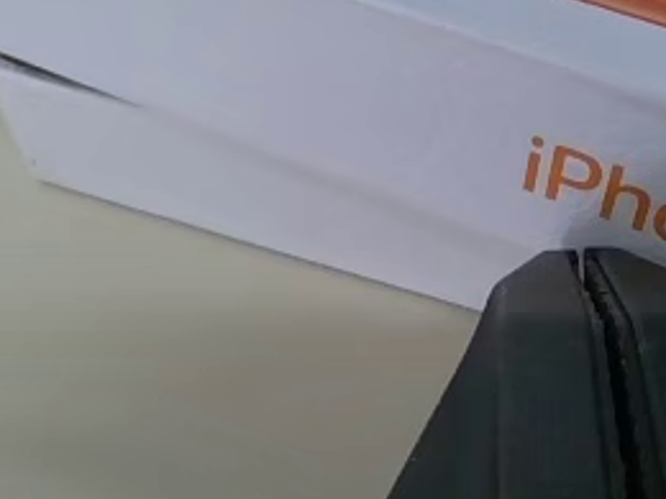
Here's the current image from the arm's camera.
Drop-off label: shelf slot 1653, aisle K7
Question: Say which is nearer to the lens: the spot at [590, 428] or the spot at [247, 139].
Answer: spot at [590, 428]

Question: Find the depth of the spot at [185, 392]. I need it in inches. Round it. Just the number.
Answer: 5

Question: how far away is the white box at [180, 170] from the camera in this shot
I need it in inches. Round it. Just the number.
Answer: 5

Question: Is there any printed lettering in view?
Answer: Yes, there is.

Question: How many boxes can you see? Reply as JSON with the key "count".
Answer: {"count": 1}

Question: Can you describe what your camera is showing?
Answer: A white box with orange lettering that starts with "iPho" lies on a plain pale surface, with dark gripper jaws at the lower right.

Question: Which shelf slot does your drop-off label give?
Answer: The label gives shelf slot 1653.

